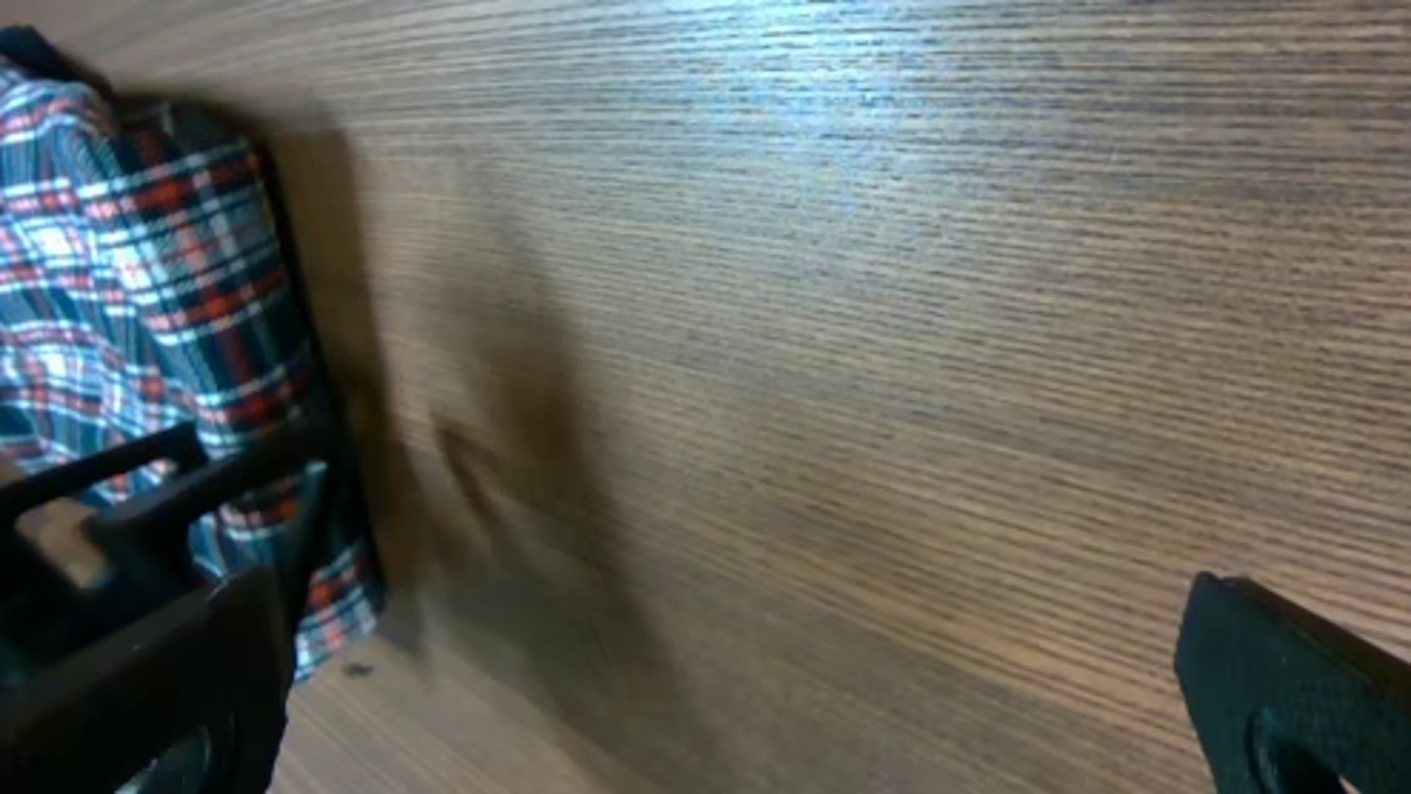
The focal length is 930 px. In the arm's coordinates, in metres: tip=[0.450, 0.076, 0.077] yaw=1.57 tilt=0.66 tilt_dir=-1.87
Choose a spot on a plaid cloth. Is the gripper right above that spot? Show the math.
Plaid cloth: at (158, 275)
Going straight down, the gripper lands at: (1053, 379)
Gap right in the image ≈ -0.263 m
Gap up in the image ≈ -0.013 m, after correcting for the viewing angle (in raw pixels, the point is above the landing spot)
Image right, in the arm's axes = (cos(yaw), sin(yaw)) = (cos(1.57), sin(1.57)) = (0.001, 1.000)
Image up, in the arm's axes = (-sin(yaw), cos(yaw)) = (-1.000, 0.001)
Move = gap right · image right + gap up · image up = -0.263 · (0.001, 1.000) + (-0.013) · (-1.000, 0.001) = (0.013, -0.263) m
New position = tip + move = (0.450, 0.076) + (0.013, -0.263) = (0.463, -0.187) m
Length of the move = √(0.013² + (-0.263)²) = 0.263 m
Lined up (within 0.02 m)? 0.263 ≥ 0.02, so no
